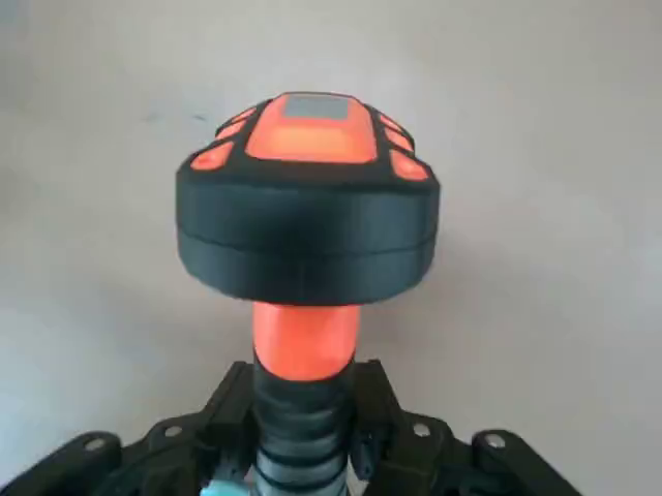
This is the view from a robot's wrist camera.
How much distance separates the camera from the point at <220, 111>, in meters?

about 0.277 meters

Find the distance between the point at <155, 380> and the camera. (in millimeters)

about 321 millimeters

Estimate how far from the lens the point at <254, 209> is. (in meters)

about 0.069 meters

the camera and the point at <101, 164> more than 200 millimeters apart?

yes

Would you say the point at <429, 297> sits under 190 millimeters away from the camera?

no

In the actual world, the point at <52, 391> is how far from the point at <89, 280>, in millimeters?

about 104 millimeters

